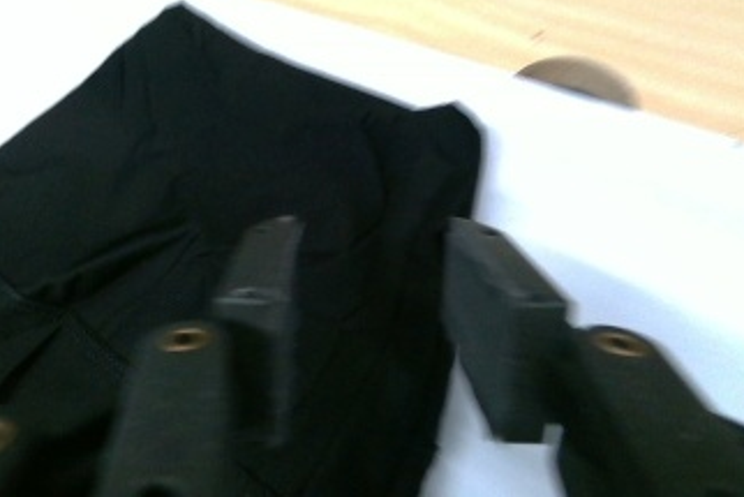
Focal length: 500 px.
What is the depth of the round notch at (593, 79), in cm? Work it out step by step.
Physical span: about 3.9 cm
Endpoints: (536, 62), (633, 91)
Apparent span = sqrt((633 - 536)^2 + (91 - 62)^2) = 101 px
Distance from the camera = focal length * physical span / apparent span = 500 * 3.9 / 101 = 19.3 cm
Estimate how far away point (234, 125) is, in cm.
17.9
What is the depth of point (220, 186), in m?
0.169
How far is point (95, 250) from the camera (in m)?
0.164
